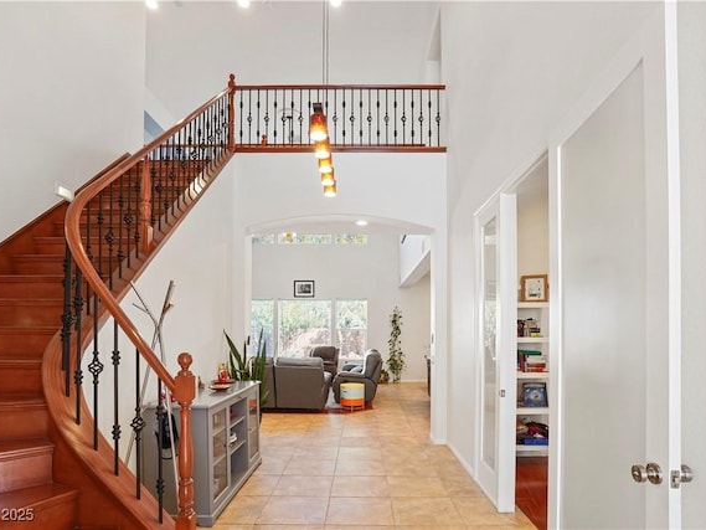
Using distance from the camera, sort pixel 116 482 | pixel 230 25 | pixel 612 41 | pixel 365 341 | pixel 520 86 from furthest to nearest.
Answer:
pixel 365 341 > pixel 230 25 > pixel 520 86 > pixel 116 482 > pixel 612 41

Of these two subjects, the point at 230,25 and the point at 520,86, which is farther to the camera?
the point at 230,25

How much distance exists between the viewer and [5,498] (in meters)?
2.41

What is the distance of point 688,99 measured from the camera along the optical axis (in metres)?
1.58

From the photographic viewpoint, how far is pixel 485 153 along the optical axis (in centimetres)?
445

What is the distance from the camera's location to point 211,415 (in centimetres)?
394

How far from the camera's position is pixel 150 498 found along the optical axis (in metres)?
2.69

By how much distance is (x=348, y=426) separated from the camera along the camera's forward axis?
24.2 ft

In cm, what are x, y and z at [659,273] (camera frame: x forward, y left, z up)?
(153, -84, -2)

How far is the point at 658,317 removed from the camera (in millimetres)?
1540

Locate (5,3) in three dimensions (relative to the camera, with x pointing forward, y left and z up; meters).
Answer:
(4.03, 2.47, 1.86)

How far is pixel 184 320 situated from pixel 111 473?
273cm

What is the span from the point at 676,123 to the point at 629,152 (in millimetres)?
440

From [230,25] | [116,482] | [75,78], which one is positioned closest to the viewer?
[116,482]

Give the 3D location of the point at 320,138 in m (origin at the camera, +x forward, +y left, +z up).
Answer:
(4.32, 0.25, 0.97)

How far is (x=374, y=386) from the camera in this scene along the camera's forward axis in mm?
9394

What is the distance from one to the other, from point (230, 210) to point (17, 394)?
13.9ft

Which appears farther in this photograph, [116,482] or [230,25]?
[230,25]

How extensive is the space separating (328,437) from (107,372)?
348 cm

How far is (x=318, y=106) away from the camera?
405cm

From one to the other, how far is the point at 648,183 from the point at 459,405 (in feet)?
13.7

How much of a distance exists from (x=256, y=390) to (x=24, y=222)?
8.11ft

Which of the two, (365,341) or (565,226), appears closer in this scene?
(565,226)
